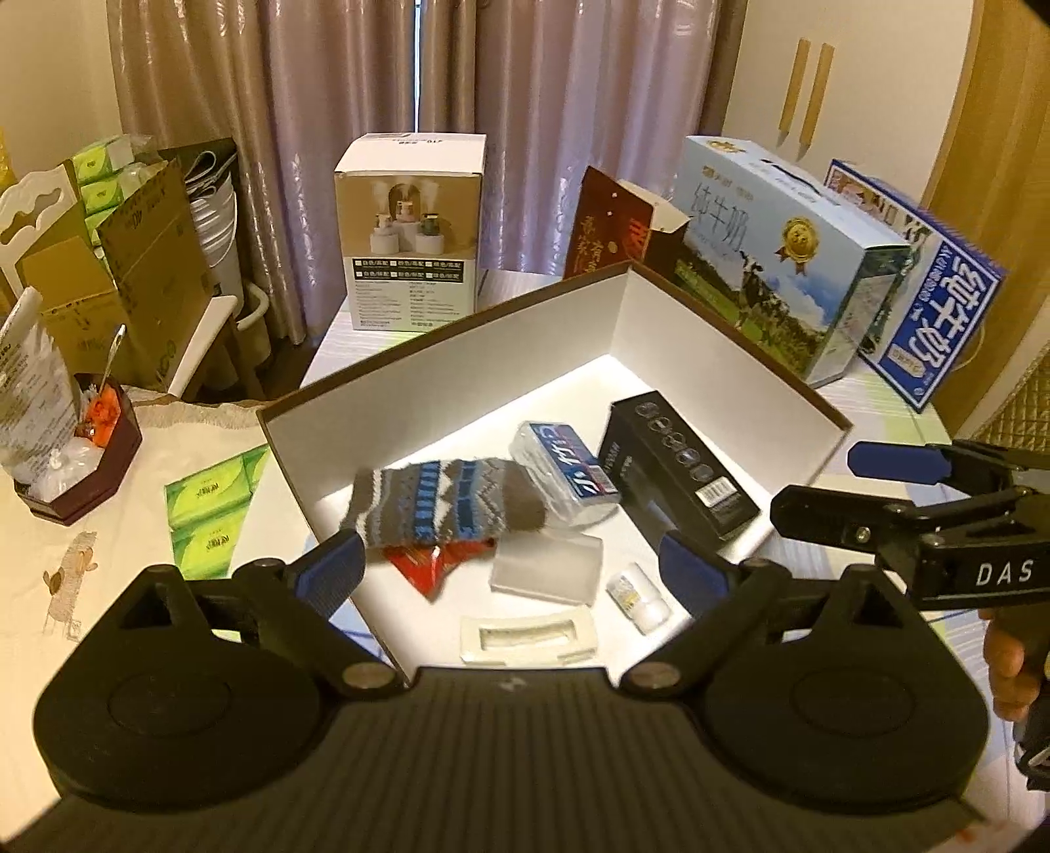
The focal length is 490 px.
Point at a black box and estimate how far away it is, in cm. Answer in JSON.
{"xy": [672, 481], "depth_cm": 30.5}
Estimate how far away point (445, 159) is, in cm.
38.8
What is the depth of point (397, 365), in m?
0.32
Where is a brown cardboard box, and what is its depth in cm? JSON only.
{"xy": [621, 220], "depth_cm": 42.5}
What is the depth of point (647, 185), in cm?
124.4
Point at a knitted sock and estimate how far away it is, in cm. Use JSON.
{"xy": [461, 499], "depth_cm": 31.6}
